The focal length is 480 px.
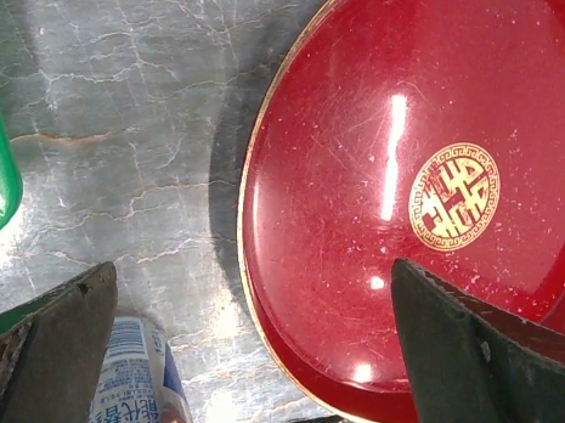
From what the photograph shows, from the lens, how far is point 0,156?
0.156m

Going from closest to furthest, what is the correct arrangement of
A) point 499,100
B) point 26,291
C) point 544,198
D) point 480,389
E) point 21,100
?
point 480,389 → point 21,100 → point 26,291 → point 499,100 → point 544,198

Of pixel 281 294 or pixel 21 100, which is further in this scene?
pixel 281 294

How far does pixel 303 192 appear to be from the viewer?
26.7 cm

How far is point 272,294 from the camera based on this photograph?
27.6cm

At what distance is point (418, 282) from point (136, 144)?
0.158 m

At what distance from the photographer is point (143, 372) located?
0.199 meters

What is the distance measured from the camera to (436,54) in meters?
0.276

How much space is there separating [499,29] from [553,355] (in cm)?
26.0

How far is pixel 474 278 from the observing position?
1.087 ft

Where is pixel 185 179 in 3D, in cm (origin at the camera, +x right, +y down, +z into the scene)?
(-5.1, -1.7, 24.5)

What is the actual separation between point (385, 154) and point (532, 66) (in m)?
0.115

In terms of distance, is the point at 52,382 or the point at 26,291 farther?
the point at 26,291

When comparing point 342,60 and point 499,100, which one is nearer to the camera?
point 342,60

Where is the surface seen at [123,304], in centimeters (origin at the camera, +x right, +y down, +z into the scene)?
(-8.5, 5.0, 24.9)

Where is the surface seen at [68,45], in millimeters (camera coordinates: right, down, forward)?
(-97, -75, 210)

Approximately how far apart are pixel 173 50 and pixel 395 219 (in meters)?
0.162

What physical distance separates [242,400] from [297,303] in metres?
0.071

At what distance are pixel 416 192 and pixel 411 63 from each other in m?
0.076

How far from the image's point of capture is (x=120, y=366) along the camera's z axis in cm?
20.2

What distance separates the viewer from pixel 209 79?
237 mm

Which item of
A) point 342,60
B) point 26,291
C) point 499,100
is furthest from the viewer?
point 499,100

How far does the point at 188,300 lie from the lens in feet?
0.861
